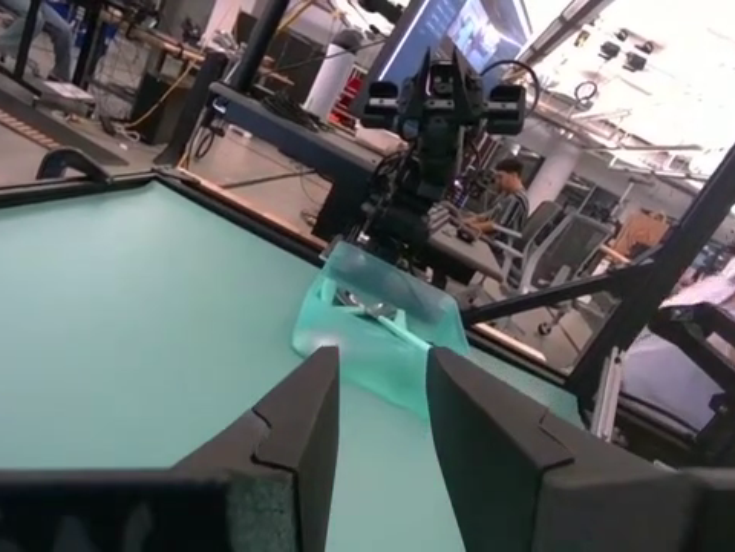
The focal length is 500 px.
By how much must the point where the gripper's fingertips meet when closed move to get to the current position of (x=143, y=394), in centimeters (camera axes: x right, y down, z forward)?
(-16.2, 6.4, 22.9)

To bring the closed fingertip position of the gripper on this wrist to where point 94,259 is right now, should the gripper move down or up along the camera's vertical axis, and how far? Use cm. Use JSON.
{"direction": "up", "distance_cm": 3.6}

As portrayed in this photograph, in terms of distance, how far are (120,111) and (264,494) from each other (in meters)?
4.779

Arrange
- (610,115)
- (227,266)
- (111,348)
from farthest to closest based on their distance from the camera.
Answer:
1. (610,115)
2. (227,266)
3. (111,348)

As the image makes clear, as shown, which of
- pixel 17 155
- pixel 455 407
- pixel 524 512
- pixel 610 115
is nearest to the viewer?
pixel 524 512

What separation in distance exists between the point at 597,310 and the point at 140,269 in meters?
0.676

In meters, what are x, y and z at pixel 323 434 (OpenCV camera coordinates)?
(-0.007, 0.025, 0.077)

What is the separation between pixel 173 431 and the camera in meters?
0.323

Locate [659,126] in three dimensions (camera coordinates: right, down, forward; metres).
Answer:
(2.429, -1.247, 4.261)

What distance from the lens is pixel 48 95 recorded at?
12.187 feet

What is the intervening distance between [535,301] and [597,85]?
4313mm

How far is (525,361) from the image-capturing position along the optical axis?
792 millimetres

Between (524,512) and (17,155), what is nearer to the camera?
(524,512)

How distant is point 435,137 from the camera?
1.961 ft

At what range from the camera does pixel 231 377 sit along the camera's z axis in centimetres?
40.6

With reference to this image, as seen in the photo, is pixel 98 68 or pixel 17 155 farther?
pixel 98 68

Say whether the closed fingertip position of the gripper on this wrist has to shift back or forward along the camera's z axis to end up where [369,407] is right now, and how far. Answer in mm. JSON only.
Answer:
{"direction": "forward", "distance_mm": 357}

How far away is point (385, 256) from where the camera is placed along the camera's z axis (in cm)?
76.1

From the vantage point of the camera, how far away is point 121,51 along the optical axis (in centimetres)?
401.7

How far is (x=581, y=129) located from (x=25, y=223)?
4.701 m

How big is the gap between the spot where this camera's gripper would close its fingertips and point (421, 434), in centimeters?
38.2

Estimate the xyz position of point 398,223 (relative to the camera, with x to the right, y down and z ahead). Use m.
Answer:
(0.044, -0.075, 0.715)

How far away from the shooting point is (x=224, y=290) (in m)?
0.540

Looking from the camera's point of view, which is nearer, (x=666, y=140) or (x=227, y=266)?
(x=227, y=266)

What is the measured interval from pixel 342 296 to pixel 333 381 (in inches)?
22.29

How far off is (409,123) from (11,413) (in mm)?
480

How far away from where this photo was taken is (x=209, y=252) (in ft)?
1.999
